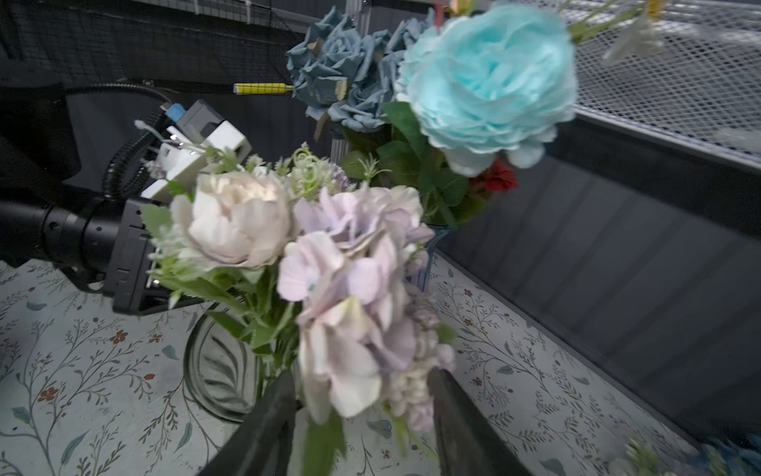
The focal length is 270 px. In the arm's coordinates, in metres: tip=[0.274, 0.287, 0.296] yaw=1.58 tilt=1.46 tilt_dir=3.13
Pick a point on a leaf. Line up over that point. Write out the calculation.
Leaf: pixel (75, 442)
Going straight down, the gripper lands: below the image
Offset right in the image ≈ -0.256 m
Offset up in the image ≈ 0.073 m
Image right, in the arm's axes = (cos(yaw), sin(yaw)) = (cos(1.58), sin(1.58)) = (-0.009, 1.000)
Image up, in the arm's axes = (-sin(yaw), cos(yaw)) = (-1.000, -0.009)
Move = offset right × image right + offset up × image up = -0.256 × (-0.009, 1.000) + 0.073 × (-1.000, -0.009) = (-0.071, -0.257) m
Target = tip + move = (0.274, 0.287) + (-0.071, -0.257) = (0.203, 0.030) m
Distance to move = √((-0.071)² + (-0.257)²) = 0.267 m
Already lined up (within 0.02 m)? 0.267 ≥ 0.02, so no
